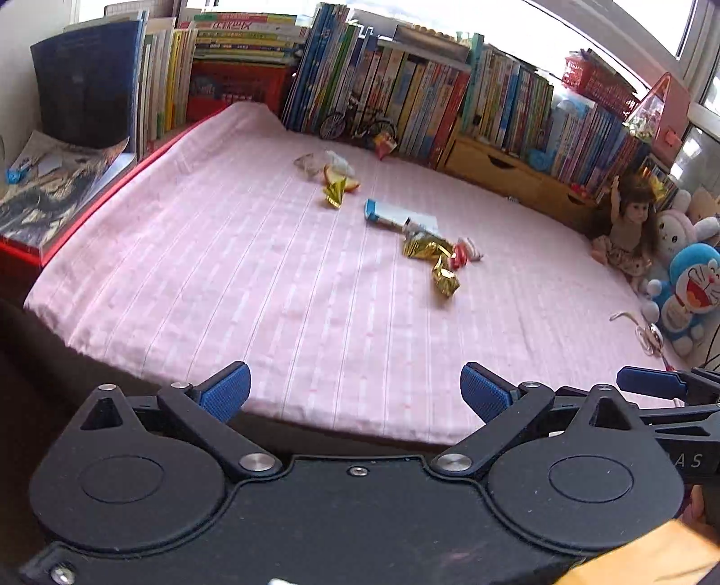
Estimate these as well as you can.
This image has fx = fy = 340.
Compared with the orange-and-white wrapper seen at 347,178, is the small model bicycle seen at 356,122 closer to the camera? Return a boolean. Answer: false
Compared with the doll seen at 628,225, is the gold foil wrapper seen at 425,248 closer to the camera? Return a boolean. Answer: true
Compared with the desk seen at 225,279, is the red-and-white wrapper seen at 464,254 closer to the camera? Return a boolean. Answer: false
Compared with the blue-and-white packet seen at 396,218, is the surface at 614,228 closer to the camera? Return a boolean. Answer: false
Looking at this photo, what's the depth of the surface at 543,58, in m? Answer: 0.702 meters
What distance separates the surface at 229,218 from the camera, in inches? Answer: 15.8 inches
